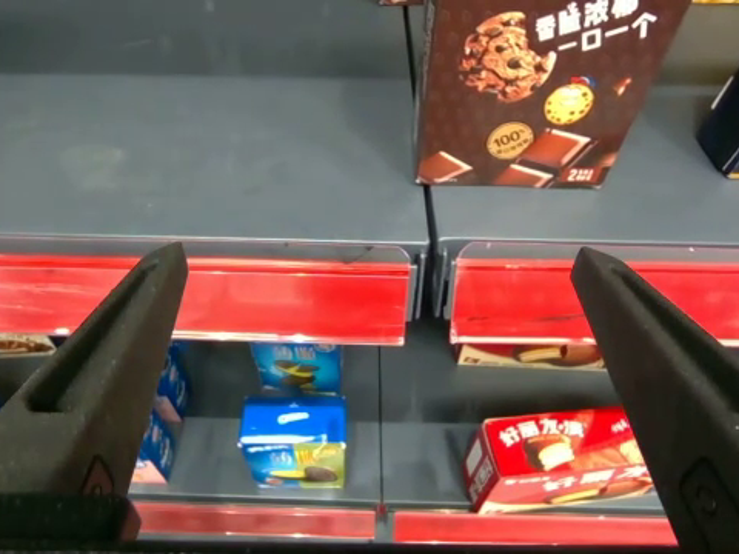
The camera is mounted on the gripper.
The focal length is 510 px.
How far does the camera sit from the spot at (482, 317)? 22.6 cm
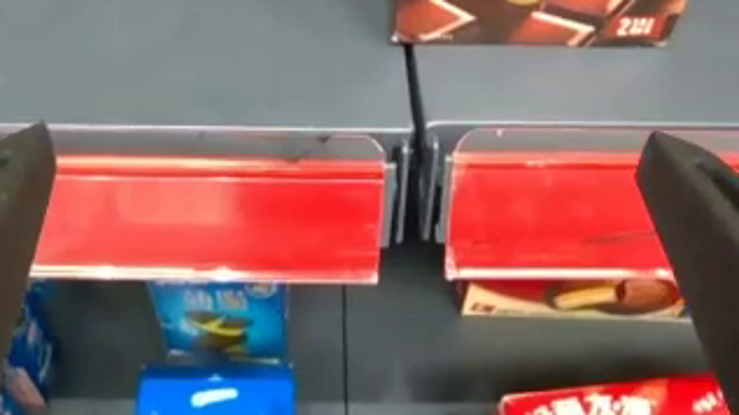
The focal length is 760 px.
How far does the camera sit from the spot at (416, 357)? 62.3 cm
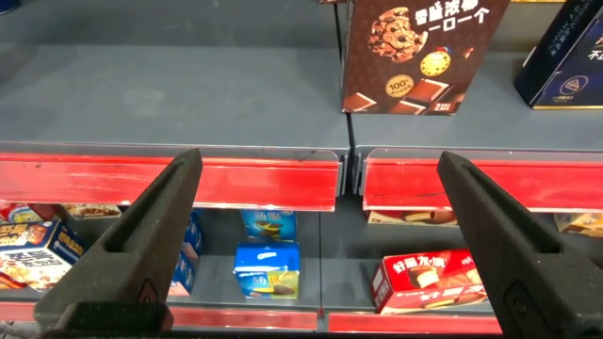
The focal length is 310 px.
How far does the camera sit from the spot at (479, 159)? 21.5 cm
